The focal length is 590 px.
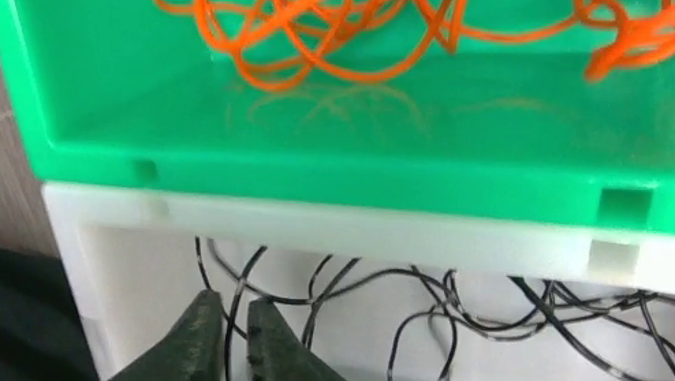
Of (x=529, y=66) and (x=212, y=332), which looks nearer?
(x=212, y=332)

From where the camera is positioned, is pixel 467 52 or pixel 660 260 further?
pixel 467 52

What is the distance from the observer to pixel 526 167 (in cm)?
10.1

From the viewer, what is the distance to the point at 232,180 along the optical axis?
118mm

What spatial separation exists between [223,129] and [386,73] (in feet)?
0.144

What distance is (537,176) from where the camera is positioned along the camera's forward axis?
0.330ft

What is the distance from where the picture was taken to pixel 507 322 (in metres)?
0.199

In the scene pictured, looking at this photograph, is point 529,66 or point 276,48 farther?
point 276,48

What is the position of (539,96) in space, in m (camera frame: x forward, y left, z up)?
(0.130, -0.040, 0.019)

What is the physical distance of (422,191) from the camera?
0.353 feet

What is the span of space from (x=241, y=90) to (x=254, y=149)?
0.042 metres

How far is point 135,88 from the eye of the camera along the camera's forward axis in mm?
155

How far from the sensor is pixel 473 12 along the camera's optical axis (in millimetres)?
161

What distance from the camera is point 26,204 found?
0.833ft

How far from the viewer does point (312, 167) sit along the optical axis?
0.112 meters

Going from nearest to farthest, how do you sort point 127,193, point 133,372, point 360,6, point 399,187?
point 133,372 → point 399,187 → point 127,193 → point 360,6

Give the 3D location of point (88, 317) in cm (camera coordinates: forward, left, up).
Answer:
(15.1, 6.8, -3.5)

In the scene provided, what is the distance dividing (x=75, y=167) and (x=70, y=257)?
0.028 m

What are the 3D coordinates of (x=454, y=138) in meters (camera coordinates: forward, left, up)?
(0.113, -0.021, 0.009)

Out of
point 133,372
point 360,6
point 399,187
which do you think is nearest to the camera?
point 133,372

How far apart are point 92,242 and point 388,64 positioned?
0.294ft

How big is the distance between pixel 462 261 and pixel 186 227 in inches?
2.33

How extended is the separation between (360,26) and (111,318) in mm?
103
